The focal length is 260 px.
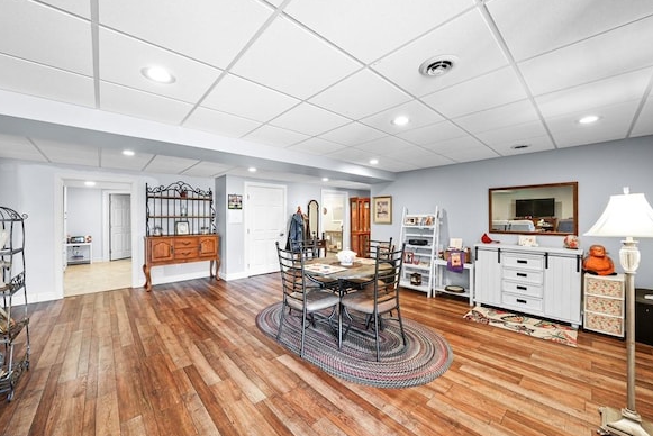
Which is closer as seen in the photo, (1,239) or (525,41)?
(525,41)

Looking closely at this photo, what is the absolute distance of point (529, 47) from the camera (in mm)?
1473

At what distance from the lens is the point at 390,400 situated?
199cm

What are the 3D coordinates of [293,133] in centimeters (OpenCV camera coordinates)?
(-37, -95, 292)

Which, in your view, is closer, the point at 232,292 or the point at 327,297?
the point at 327,297

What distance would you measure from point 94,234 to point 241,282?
5.64 metres

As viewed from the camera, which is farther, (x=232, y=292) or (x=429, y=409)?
(x=232, y=292)

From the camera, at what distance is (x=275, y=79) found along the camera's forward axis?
70.7 inches

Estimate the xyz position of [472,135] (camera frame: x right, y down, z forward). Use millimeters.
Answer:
(1697, -962, 3027)

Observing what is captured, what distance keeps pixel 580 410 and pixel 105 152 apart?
220 inches

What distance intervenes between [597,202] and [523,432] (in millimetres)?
3199

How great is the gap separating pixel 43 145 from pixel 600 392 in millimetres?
6181

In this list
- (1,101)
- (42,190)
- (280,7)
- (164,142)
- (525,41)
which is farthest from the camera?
(42,190)

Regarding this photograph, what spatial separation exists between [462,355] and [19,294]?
6377mm

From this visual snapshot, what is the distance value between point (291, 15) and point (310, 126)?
1478 millimetres

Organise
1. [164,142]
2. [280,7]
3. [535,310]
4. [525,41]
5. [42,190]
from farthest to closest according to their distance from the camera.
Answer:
[42,190]
[535,310]
[164,142]
[525,41]
[280,7]

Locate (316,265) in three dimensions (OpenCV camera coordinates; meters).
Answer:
(-0.13, 0.60, 3.28)

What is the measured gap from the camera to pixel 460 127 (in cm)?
276

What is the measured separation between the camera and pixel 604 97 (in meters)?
2.08

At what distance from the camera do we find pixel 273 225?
6377 mm

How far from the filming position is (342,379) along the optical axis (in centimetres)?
224

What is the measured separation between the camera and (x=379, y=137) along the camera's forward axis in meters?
3.09

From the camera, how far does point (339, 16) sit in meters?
1.24
